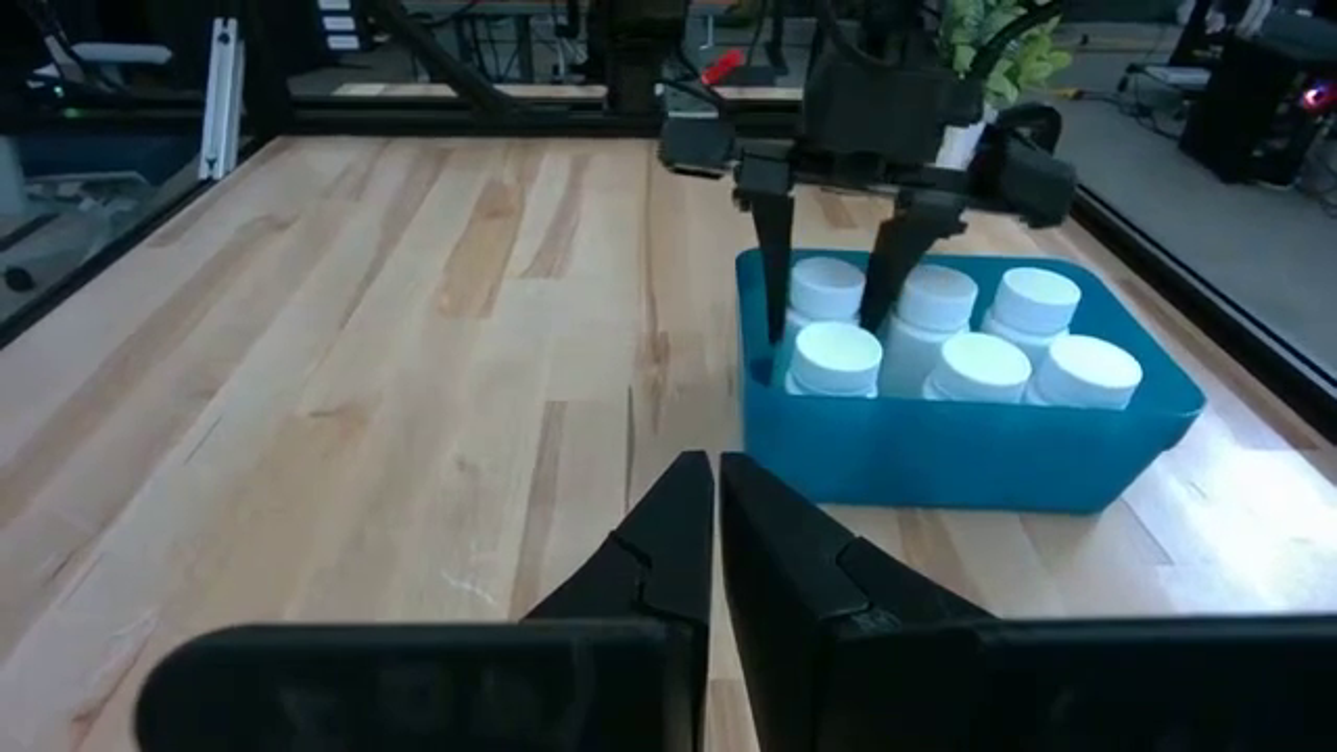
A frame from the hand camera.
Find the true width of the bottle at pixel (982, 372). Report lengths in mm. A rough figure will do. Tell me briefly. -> Looks like 38 millimeters.
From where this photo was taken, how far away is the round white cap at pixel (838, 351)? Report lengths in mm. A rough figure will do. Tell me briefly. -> Somewhere near 284 millimeters.
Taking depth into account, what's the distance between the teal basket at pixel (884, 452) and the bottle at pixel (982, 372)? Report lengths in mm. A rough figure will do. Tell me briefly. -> ~51 millimeters
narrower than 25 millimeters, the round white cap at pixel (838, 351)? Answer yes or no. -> No
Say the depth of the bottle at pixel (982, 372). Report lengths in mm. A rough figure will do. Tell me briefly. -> 275 millimeters.
